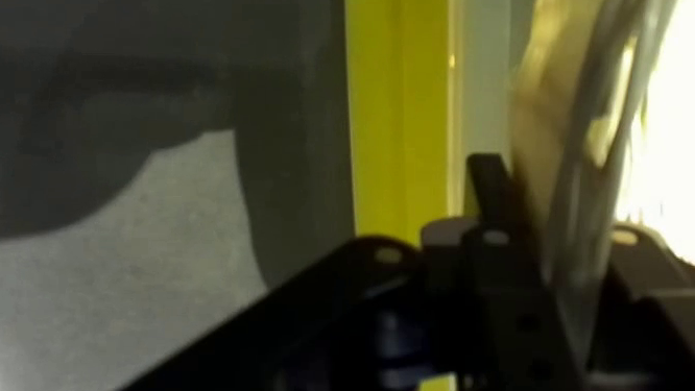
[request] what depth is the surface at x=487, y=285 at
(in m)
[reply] Roughly 0.108 metres.
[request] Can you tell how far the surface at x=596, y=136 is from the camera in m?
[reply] Roughly 0.111 metres.
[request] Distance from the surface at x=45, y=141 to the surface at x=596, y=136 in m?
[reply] Roughly 0.131 metres.
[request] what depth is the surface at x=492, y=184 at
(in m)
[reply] Roughly 0.152 metres.
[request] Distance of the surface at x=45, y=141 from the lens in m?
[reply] Roughly 0.185 metres.
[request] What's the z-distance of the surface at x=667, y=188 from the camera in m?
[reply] Roughly 0.210 metres.
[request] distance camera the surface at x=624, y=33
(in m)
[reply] Roughly 0.107 metres.
